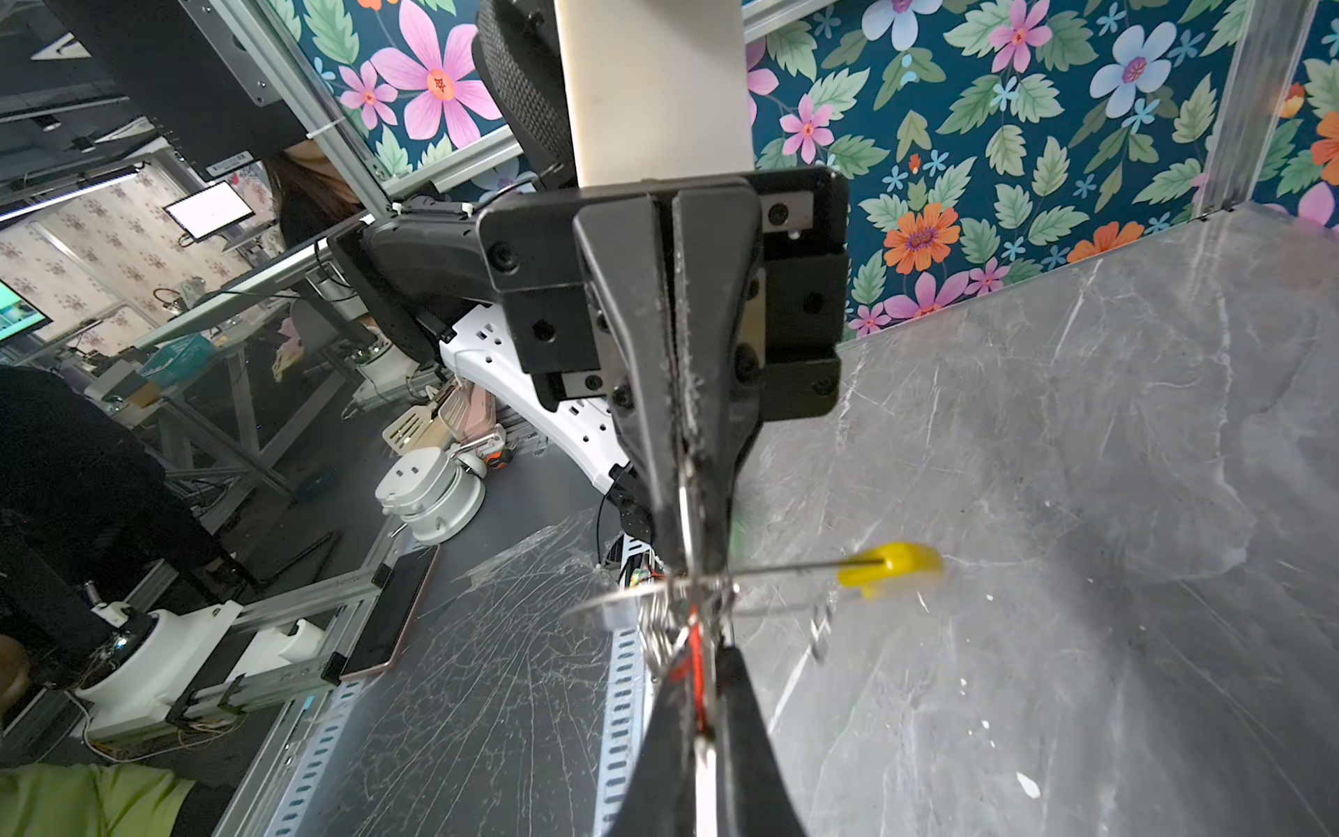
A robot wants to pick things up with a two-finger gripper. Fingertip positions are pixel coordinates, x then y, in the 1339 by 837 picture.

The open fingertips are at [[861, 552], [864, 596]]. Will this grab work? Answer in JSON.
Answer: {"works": true}

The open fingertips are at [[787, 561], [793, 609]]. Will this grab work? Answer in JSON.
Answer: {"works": false, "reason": "off_balance"}

